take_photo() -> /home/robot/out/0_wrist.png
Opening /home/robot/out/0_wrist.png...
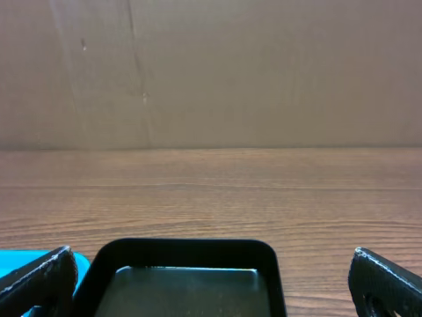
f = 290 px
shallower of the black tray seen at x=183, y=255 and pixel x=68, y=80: the black tray seen at x=183, y=255
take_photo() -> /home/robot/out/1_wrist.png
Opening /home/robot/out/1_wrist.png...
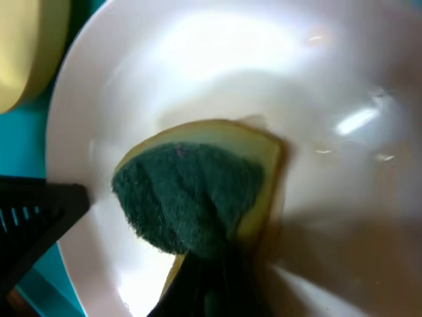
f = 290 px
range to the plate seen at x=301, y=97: 3 in
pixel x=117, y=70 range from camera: 5 in
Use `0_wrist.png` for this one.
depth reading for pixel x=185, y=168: 23 in
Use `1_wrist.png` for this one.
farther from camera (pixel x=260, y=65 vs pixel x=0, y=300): pixel x=0, y=300
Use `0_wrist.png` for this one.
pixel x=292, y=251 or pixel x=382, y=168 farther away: pixel x=382, y=168
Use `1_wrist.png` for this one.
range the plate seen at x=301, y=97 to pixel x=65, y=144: 5 in
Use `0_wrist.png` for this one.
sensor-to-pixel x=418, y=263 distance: 13 in
